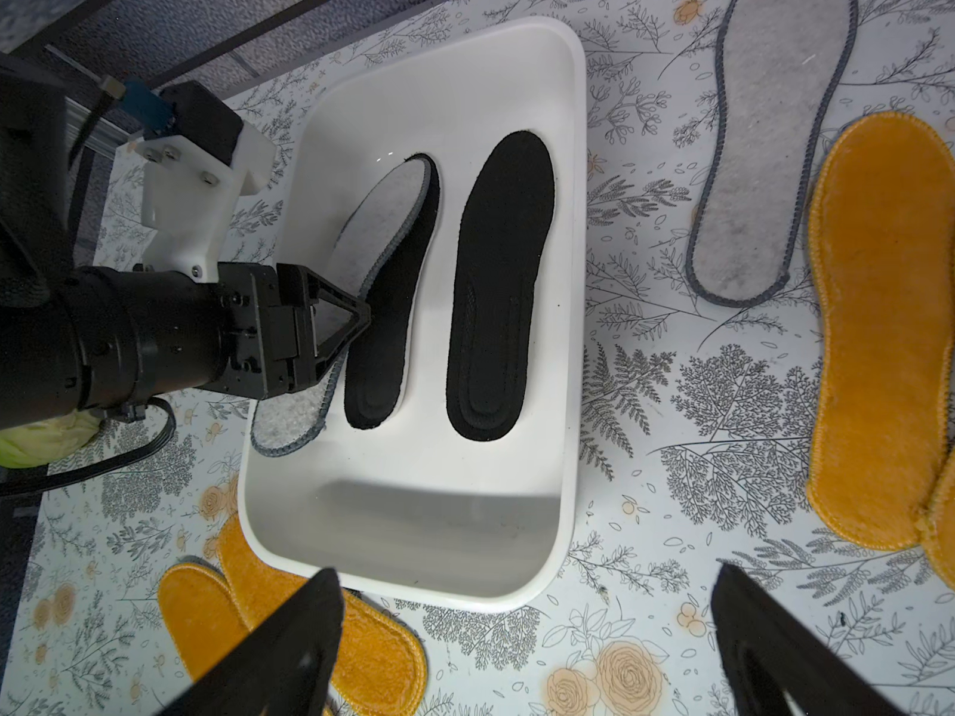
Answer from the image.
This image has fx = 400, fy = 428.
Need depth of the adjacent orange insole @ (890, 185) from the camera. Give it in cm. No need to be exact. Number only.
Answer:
24
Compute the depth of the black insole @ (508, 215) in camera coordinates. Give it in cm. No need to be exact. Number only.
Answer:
32
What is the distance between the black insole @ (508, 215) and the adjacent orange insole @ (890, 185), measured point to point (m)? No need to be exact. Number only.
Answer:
0.24
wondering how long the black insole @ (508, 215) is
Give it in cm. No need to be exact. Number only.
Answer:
24
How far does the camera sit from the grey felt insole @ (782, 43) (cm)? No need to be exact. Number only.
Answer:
28
